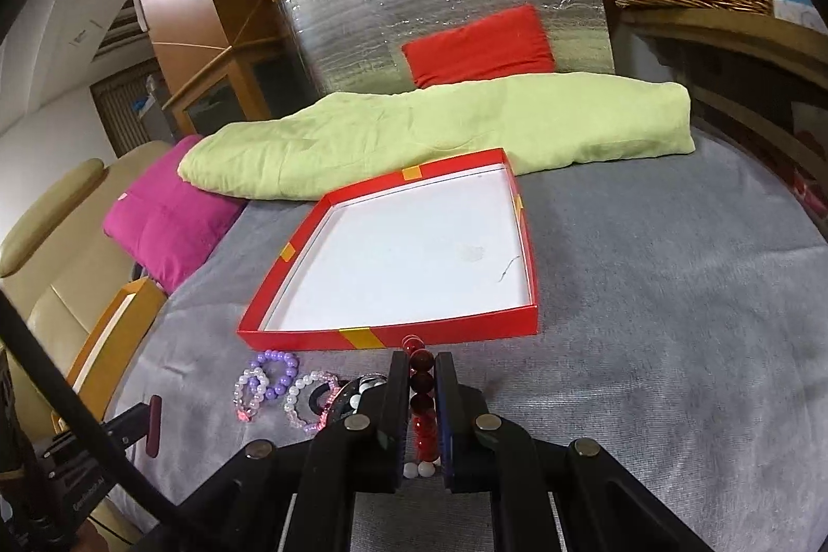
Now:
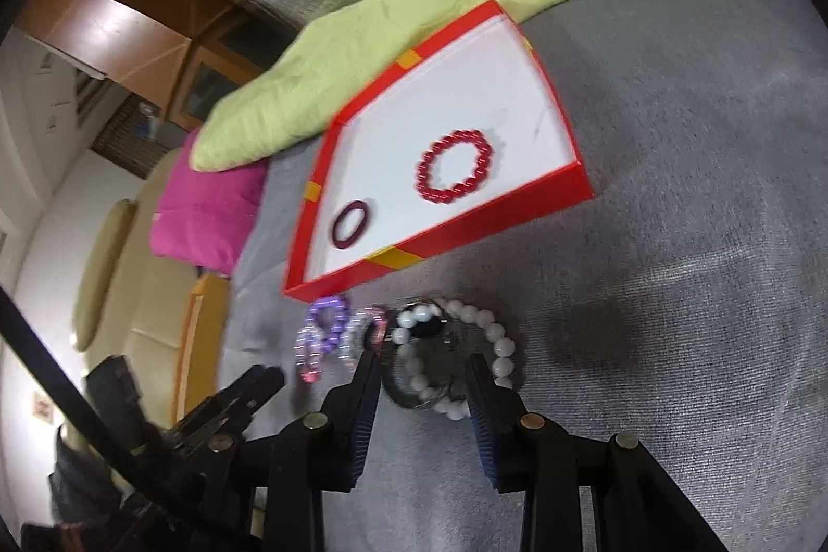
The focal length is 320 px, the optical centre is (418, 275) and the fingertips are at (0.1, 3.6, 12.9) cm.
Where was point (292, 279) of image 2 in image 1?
[247, 323]
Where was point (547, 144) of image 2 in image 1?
[509, 286]
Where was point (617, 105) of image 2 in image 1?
[572, 268]
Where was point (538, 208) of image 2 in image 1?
[491, 332]
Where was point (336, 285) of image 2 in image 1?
[292, 343]
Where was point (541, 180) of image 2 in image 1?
[499, 313]
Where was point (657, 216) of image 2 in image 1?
[581, 354]
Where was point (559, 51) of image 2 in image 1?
[538, 213]
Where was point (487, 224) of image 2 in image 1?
[448, 335]
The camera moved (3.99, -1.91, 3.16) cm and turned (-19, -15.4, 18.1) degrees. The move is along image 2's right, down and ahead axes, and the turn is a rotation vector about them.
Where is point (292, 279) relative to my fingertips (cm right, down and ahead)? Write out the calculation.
Same point in image 1: (247, 323)
Lens distortion: too large to triangulate
Depth by eye ≈ 29.2 cm
Right of the camera ≈ -12.1 cm
Down from the camera ≈ 0.3 cm
Offset = (right, down, depth) - fingertips = (-12.1, 0.3, 29.2) - (0.1, 3.6, 12.9) = (-12.2, -3.3, 16.3) cm
If I closed now, would that point be between the fingertips? no
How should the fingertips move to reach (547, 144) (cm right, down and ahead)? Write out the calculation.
Same point in image 1: (509, 286)
Lens distortion: too large to triangulate
Depth by eye ≈ 17.1 cm
Right of the camera ≈ 7.9 cm
Down from the camera ≈ -8.0 cm
Offset = (right, down, depth) - fingertips = (7.9, -8.0, 17.1) - (0.1, 3.6, 12.9) = (7.8, -11.6, 4.2) cm
If I closed now, would that point be between the fingertips? no
